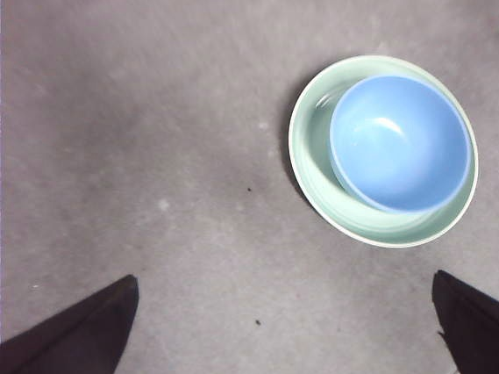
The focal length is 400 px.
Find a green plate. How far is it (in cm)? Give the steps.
Pixel: (311, 145)
Opposite edges: (311, 80), (455, 223)
Apparent size = √((455 − 311)² + (223 − 80)²) = 203 px
Real size ≈ 20.1 cm
Distance from the camera = focal length × real size ÷ apparent size = 400 × 20.1 ÷ 203 = 39.6 cm
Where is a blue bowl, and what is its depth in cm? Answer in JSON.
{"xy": [400, 143], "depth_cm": 42.7}
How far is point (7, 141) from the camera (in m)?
0.359
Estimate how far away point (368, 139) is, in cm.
42.4
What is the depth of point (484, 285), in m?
0.410
